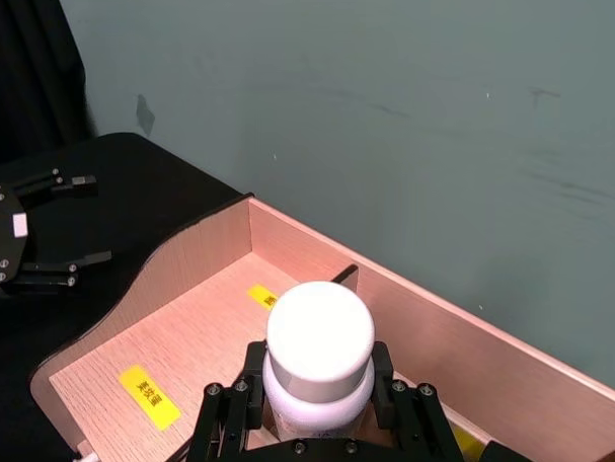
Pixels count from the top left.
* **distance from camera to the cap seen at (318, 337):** 0.122m.
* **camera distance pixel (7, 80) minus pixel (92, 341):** 0.493m.
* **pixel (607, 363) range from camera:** 0.332m.
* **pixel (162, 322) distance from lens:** 0.280m.
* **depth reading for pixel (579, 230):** 0.303m.
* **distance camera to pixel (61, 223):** 0.516m.
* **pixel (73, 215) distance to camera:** 0.532m.
